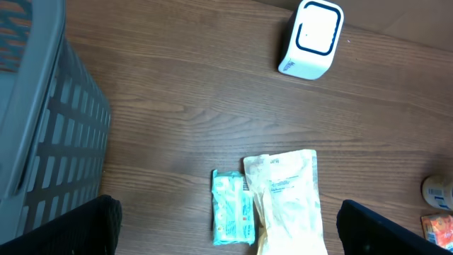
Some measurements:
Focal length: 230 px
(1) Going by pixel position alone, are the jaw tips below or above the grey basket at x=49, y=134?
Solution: In the 2D image, the jaw tips are below the grey basket at x=49, y=134.
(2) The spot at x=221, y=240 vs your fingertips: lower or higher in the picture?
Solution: In the picture, the spot at x=221, y=240 appears lower than the fingertips.
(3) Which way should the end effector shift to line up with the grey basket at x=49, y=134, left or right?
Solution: Going by the photo, left.
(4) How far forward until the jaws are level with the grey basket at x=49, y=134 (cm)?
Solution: Roughly 9 cm ahead of the tips.
